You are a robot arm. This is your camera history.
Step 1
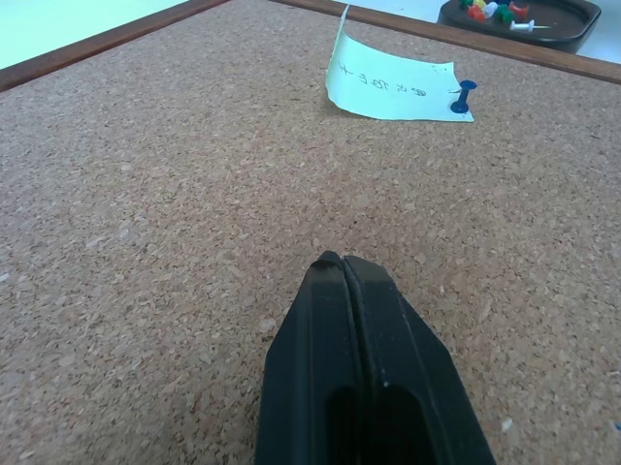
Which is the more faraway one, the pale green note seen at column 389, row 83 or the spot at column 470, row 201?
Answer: pale green note seen at column 389, row 83
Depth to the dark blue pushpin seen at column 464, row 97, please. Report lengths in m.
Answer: 0.165
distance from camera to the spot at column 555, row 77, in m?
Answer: 0.192
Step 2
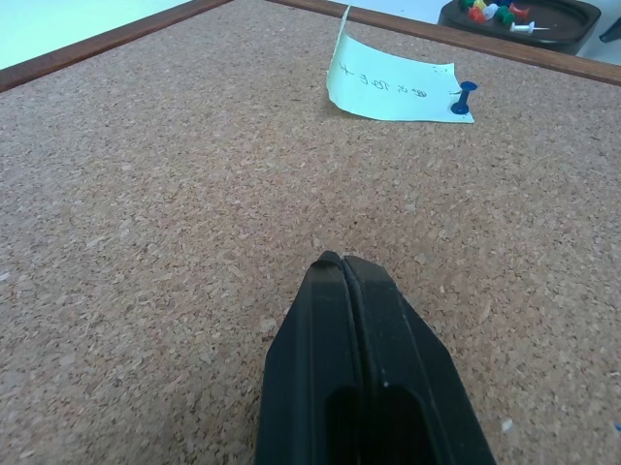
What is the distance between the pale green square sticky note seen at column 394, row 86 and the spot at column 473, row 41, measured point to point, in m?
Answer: 0.075
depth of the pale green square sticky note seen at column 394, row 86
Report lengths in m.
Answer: 0.184
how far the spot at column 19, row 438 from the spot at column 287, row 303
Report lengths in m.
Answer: 0.065
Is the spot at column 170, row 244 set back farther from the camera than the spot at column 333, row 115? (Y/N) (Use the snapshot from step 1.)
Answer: N.
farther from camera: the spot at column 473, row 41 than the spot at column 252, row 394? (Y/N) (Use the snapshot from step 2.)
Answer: Y.
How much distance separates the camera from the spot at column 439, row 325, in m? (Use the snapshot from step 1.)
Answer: 0.099
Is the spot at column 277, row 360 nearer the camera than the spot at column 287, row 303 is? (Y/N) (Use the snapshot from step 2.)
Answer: Y.
